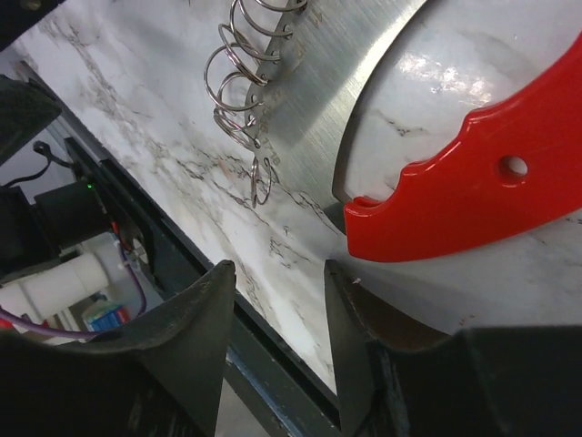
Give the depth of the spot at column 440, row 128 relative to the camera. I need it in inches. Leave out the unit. 4
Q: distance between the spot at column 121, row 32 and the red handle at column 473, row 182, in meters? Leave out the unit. 0.21
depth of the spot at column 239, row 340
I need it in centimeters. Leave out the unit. 28
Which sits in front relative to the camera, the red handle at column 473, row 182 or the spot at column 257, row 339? red handle at column 473, row 182
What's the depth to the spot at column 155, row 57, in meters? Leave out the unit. 0.19
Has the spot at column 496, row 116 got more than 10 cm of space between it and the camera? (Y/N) N
